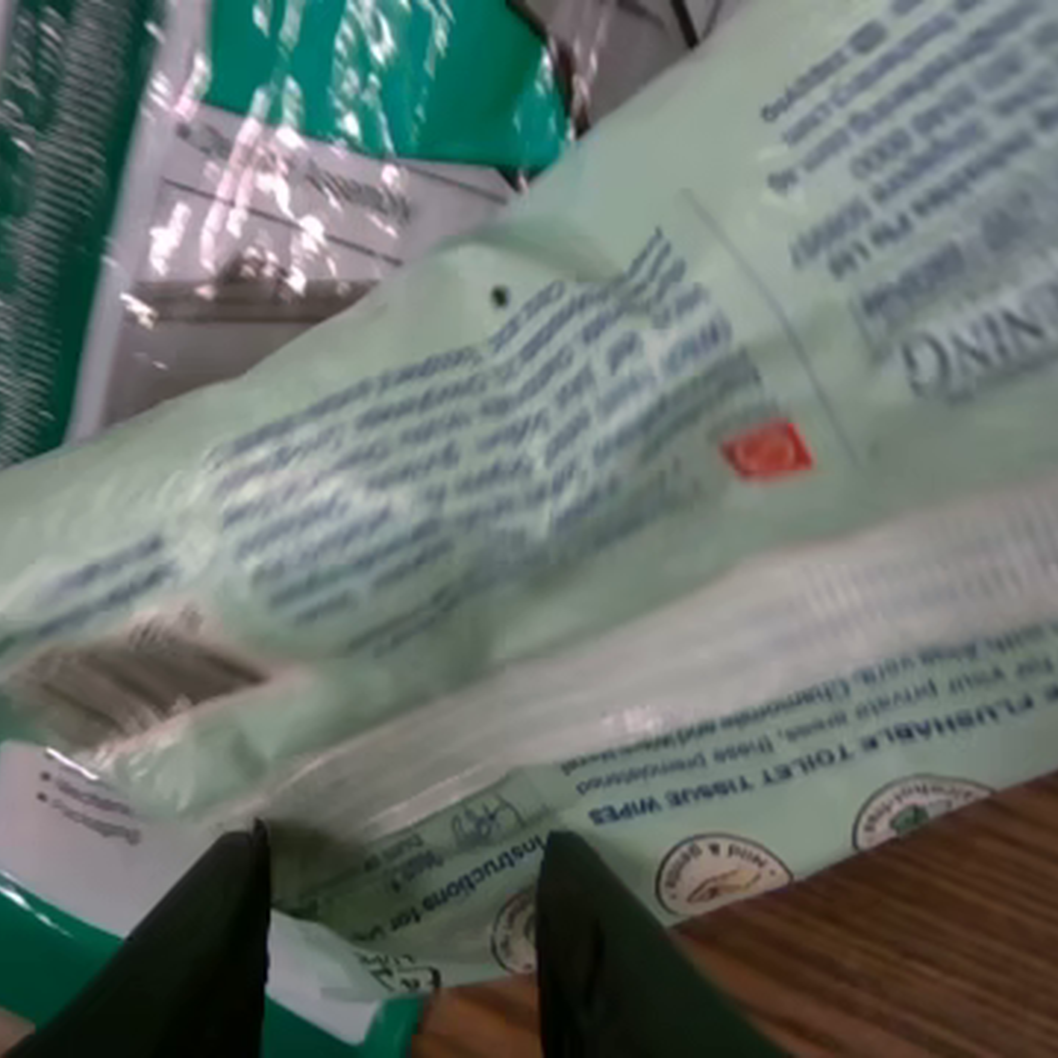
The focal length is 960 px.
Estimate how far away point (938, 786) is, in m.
0.081
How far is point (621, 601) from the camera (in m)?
0.081
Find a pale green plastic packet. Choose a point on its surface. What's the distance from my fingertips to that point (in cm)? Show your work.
Where the fingertips would meet: at (400, 876), depth ≈ 9.5 cm
Pale green plastic packet: at (774, 504), depth ≈ 7.6 cm
Forward = object depth - fingertip depth = 7.6 - 9.5 = -1.9 cm
Right of the fingertips ≈ 3.0 cm
Down from the fingertips ≈ -3.7 cm
Distance = √(forward² + right² + down²) = √((-1.9)² + 3.0² + (-3.7)²) = 5.1 cm
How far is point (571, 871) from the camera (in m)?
0.082
